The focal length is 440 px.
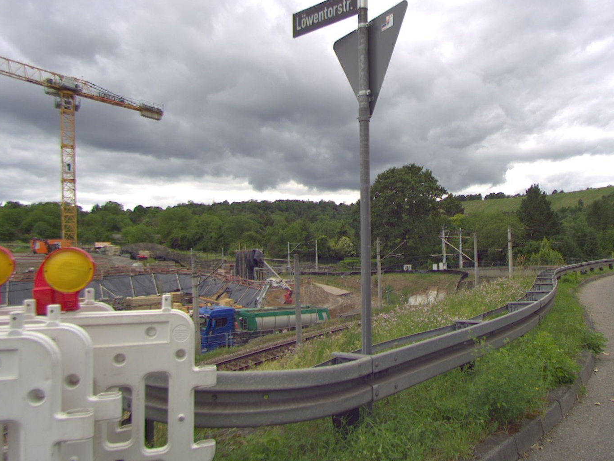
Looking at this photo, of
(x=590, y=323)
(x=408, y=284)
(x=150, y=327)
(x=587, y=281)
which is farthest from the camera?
(x=408, y=284)

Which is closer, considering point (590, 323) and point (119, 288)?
point (590, 323)

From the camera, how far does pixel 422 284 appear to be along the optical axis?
6096cm

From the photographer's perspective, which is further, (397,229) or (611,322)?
(397,229)

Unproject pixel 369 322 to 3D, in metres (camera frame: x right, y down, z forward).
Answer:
(4.76, 6.65, 33.17)

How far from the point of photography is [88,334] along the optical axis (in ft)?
138

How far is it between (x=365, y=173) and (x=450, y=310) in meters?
4.62

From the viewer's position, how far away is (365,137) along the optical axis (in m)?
3.36

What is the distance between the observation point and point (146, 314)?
4863cm

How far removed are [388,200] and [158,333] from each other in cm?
4850

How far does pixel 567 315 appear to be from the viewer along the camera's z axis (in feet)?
25.0

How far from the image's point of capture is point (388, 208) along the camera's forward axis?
77.8 metres

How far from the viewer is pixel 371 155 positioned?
3.36 meters

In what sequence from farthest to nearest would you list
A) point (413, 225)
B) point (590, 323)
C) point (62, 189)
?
point (413, 225) > point (62, 189) > point (590, 323)

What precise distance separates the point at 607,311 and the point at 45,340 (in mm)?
36300

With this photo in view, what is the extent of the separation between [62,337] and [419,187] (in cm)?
5596

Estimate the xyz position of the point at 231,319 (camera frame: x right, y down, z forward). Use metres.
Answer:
(-5.22, 6.00, 31.85)

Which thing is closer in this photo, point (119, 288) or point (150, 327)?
point (150, 327)

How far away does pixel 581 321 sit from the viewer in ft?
23.5

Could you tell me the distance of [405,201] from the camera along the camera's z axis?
75255mm

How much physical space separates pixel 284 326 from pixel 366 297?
30934 millimetres

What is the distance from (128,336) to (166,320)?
6246 mm

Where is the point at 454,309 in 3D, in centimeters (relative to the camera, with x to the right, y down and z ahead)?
(252, 129, 733)
